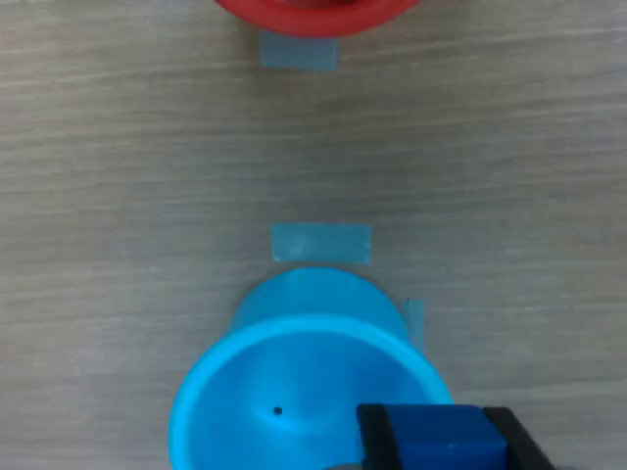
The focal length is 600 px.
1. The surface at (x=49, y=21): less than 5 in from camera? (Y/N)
N.
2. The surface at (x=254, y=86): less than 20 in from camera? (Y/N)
Y.
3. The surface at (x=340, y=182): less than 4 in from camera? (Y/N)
N.
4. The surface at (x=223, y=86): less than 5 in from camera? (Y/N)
N.
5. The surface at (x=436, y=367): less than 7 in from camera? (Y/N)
N.
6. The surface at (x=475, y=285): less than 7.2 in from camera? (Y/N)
N.
